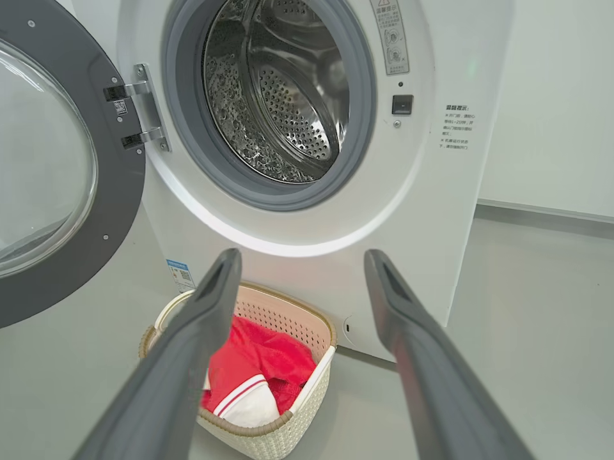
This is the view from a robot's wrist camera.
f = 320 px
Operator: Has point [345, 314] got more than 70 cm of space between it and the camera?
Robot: no
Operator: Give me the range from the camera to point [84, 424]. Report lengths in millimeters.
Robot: 489 mm
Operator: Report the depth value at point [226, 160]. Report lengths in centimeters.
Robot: 55.5 cm
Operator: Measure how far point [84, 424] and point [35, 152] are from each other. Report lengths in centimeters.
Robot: 45.5 cm
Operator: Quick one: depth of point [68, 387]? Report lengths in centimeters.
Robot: 55.4 cm
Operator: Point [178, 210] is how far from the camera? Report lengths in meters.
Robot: 0.568 m
